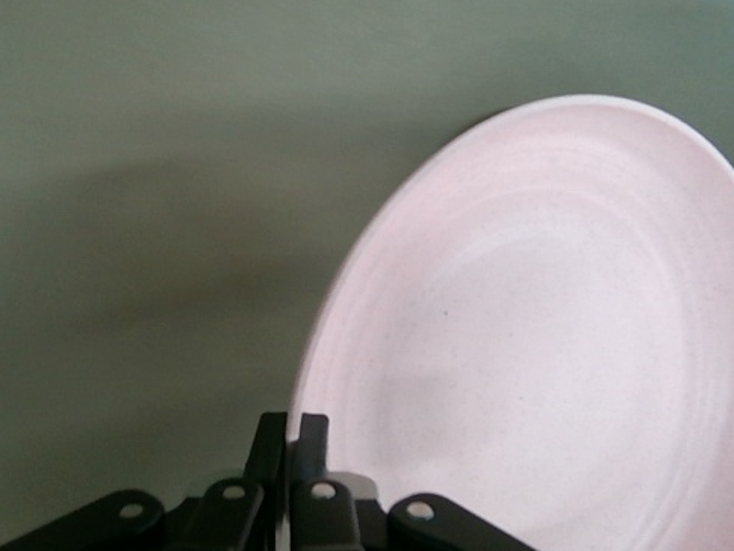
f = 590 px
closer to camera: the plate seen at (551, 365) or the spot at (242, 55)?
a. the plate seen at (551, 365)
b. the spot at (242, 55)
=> a.
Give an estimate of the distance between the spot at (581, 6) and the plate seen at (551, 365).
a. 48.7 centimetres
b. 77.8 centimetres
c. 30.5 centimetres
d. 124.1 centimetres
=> c.
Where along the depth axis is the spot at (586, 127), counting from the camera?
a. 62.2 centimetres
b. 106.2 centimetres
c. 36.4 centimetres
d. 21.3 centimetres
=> d.
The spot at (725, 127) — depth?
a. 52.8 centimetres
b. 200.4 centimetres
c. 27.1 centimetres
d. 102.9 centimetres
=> a.
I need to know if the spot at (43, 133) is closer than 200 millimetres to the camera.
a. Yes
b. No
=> b.
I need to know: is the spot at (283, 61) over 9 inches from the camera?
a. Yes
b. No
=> a.
